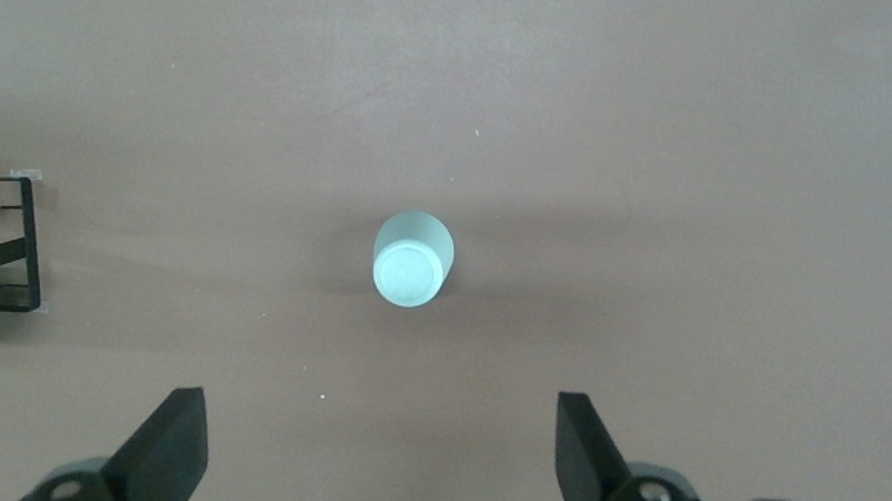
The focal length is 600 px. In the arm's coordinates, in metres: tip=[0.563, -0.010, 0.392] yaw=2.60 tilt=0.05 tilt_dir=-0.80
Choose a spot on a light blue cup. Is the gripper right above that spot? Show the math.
Light blue cup: pixel (414, 245)
Spot straight below the gripper: (432, 210)
Gap right in the picture ≈ -0.012 m
Gap up in the picture ≈ -0.017 m
Picture right, in the arm's axes = (cos(yaw), sin(yaw)) = (cos(2.60), sin(2.60)) = (-0.857, 0.516)
Picture up, in the arm's axes = (-sin(yaw), cos(yaw)) = (-0.516, -0.857)
Move = gap right × picture right + gap up × picture up = -0.012 × (-0.857, 0.516) + (-0.017) × (-0.516, -0.857) = (0.019, 0.008) m
Goal = tip + move = (0.563, -0.010) + (0.019, 0.008) = (0.582, -0.002) m
Distance to move = √(0.019² + 0.008²) = 0.021 m
Lined up (within 0.02 m)? 0.021 ≥ 0.02, so no
